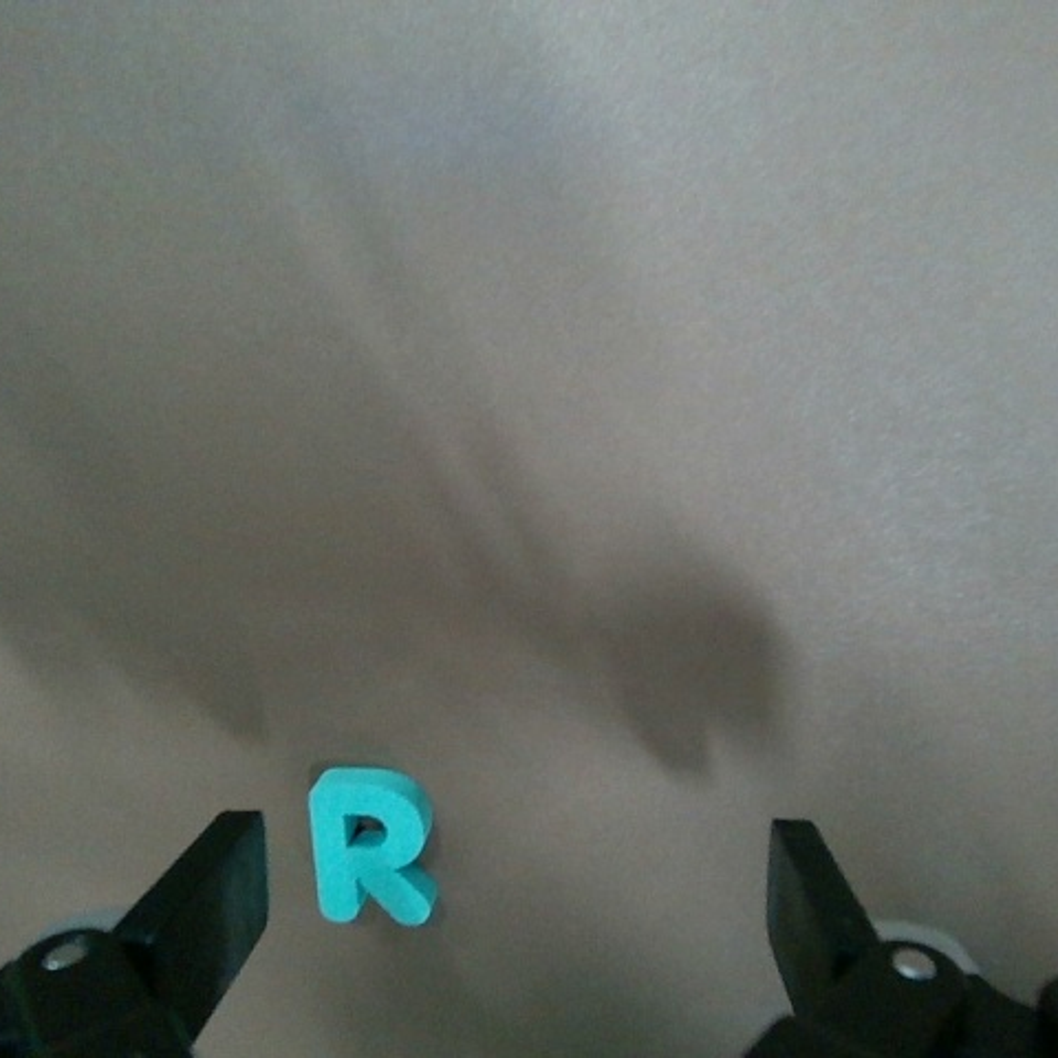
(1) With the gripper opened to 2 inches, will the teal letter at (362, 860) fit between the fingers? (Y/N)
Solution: Y
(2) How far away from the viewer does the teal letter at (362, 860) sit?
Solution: 7.1 inches
